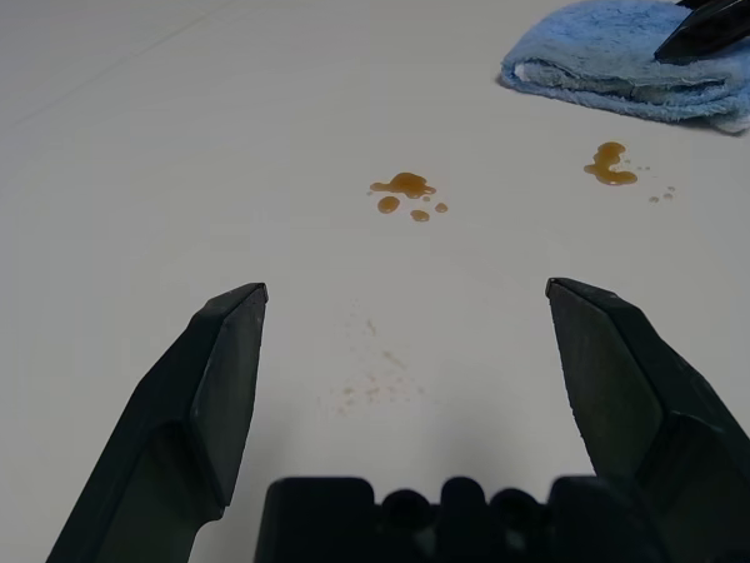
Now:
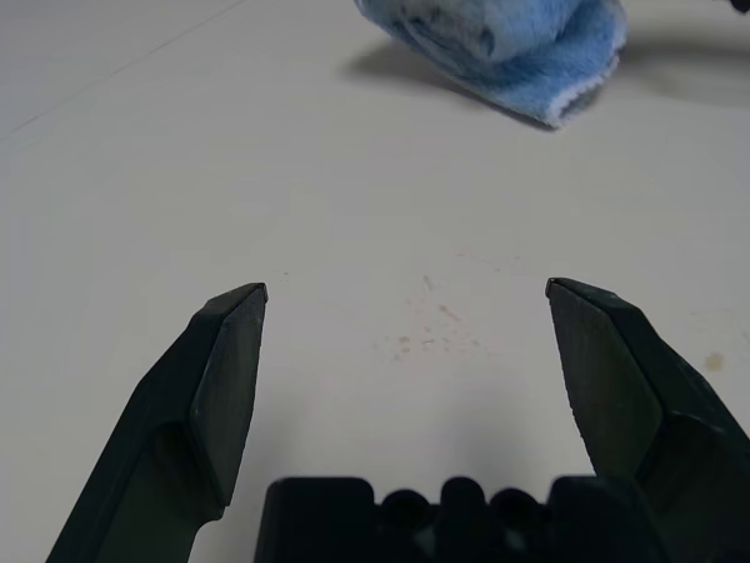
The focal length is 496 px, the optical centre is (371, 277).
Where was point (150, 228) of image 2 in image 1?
[88, 272]
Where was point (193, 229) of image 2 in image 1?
[134, 271]
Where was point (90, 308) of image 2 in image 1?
[22, 361]
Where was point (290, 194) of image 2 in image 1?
[236, 231]
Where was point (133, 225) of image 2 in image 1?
[69, 270]
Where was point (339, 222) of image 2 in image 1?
[286, 258]
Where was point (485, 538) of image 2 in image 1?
on the gripper
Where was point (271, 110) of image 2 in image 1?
[215, 145]
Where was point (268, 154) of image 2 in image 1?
[212, 190]
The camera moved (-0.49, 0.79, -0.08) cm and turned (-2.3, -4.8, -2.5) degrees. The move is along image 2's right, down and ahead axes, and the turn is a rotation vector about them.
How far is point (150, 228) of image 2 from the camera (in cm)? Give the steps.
In image 1: (88, 272)
Lens distortion: small
Corrected for the turn = (88, 272) rotated by (2.3, 4.8, 2.5) degrees = (141, 242)
Parallax in y = 242 − 228 = 14 px
Pixels from centre = 242 − 277 = -35 px
Depth = (focal length × move down − pixels from centre × move ahead) / parallax = (496 × 0.79 − (-35) × (-0.08)) / 14 = (391.84 − 2.8) / 14 = 389.04 / 14 = 27.8 cm
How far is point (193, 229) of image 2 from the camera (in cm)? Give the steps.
In image 1: (134, 271)
Lens distortion: small
Corrected for the turn = (134, 271) rotated by (2.3, 4.8, 2.5) degrees = (184, 243)
Parallax in y = 243 − 229 = 14 px
Pixels from centre = 243 − 277 = -34 px
Depth = (focal length × move down − pixels from centre × move ahead) / parallax = (496 × 0.79 − (-34) × (-0.08)) / 14 = (391.84 − 2.72) / 14 = 389.12 / 14 = 27.8 cm
